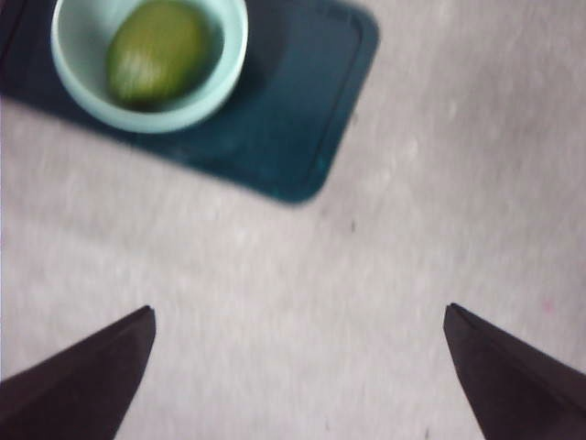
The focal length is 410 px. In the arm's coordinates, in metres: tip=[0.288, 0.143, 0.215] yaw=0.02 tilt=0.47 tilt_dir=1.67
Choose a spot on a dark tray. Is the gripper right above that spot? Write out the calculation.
Dark tray: at (271, 141)
Spot straight below the gripper: (309, 283)
Offset right in the image ≈ -0.030 m
Offset up in the image ≈ 0.107 m
Image right, in the arm's axes = (cos(yaw), sin(yaw)) = (cos(0.02), sin(0.02)) = (1.000, 0.020)
Image up, in the arm's axes = (-sin(yaw), cos(yaw)) = (-0.020, 1.000)
Move = offset right × image right + offset up × image up = -0.030 × (1.000, 0.020) + 0.107 × (-0.020, 1.000) = (-0.032, 0.106) m
Goal = tip + move = (0.288, 0.143) + (-0.032, 0.106) = (0.256, 0.249) m
Distance to move = √((-0.032)² + 0.106²) = 0.111 m
Lined up (within 0.02 m)? 0.111 ≥ 0.02, so no
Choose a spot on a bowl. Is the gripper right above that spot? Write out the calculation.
Bowl: at (84, 27)
Spot straight below the gripper: (309, 283)
Offset right in the image ≈ -0.149 m
Offset up in the image ≈ 0.169 m
Image right, in the arm's axes = (cos(yaw), sin(yaw)) = (cos(0.02), sin(0.02)) = (1.000, 0.020)
Image up, in the arm's axes = (-sin(yaw), cos(yaw)) = (-0.020, 1.000)
Move = offset right × image right + offset up × image up = -0.149 × (1.000, 0.020) + 0.169 × (-0.020, 1.000) = (-0.152, 0.166) m
Goal = tip + move = (0.288, 0.143) + (-0.152, 0.166) = (0.136, 0.309) m
Distance to move = √((-0.152)² + 0.166²) = 0.225 m
Lined up (within 0.02 m)? 0.225 ≥ 0.02, so no
